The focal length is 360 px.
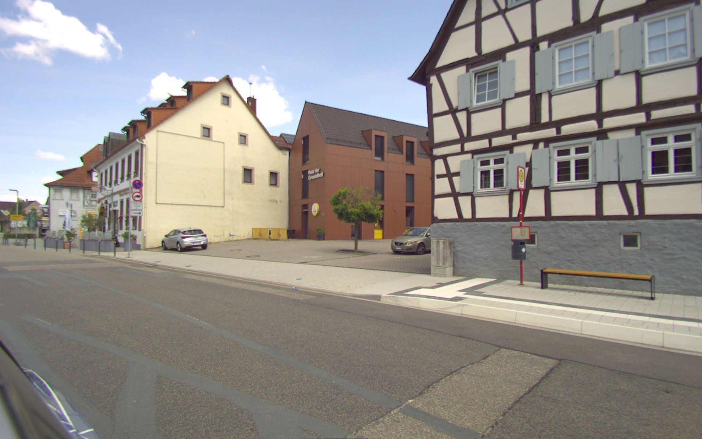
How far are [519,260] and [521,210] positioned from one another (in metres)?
1.28

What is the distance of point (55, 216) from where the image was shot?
51.8 meters

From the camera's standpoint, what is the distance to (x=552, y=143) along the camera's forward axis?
9.65m

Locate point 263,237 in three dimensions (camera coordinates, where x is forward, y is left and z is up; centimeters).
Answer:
(3007, 676, -156)

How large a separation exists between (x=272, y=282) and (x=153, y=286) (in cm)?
353

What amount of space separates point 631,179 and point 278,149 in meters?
29.5

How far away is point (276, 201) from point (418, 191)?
518 inches

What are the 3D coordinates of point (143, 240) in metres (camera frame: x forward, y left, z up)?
(25.72, 14.25, -1.54)

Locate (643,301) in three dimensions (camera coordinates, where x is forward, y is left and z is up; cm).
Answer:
(747, -611, -165)

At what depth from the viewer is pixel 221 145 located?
1185 inches

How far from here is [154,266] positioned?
18.3 metres

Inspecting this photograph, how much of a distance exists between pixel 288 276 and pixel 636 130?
1097cm

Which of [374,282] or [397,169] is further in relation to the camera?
[397,169]

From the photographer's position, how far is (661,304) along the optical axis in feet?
23.3

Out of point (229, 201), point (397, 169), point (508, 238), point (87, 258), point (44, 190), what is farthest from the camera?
point (44, 190)

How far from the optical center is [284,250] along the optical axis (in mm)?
24106

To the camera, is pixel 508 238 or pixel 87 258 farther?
pixel 87 258

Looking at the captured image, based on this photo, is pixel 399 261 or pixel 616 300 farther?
pixel 399 261

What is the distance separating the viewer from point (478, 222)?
10883 mm

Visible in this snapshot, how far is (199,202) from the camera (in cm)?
2860

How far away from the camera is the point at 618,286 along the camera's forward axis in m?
8.65

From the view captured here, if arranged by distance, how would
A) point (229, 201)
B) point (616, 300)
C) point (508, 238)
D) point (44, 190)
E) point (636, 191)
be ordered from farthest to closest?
point (44, 190) > point (229, 201) > point (508, 238) > point (636, 191) > point (616, 300)

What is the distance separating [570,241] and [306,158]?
25.1 m
